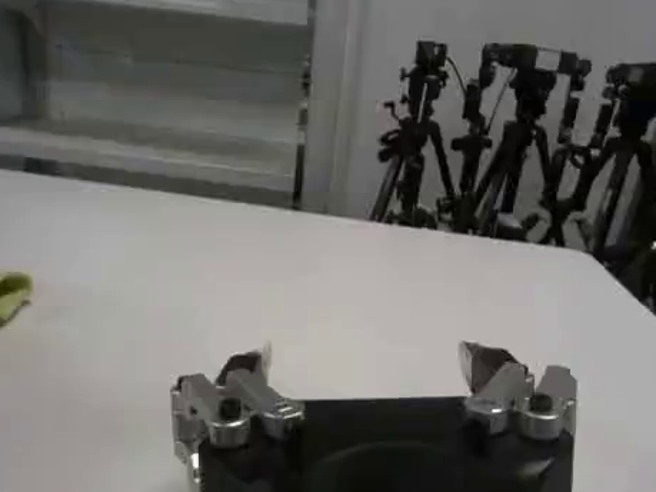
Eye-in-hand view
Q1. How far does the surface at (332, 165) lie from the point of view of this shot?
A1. Approximately 1.529 m.

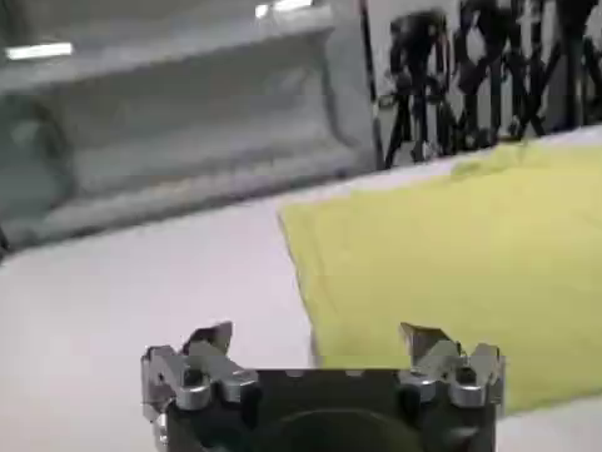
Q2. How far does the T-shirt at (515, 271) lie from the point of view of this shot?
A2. Approximately 0.355 m.

